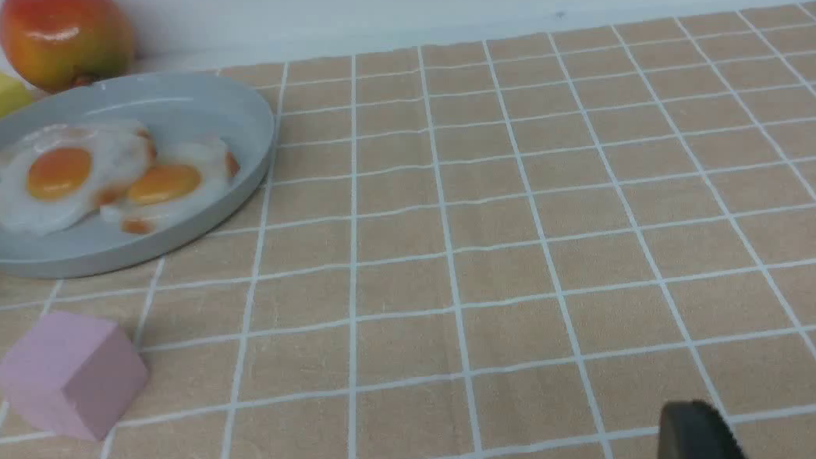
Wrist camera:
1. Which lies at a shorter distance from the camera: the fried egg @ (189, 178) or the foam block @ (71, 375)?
I'd say the foam block.
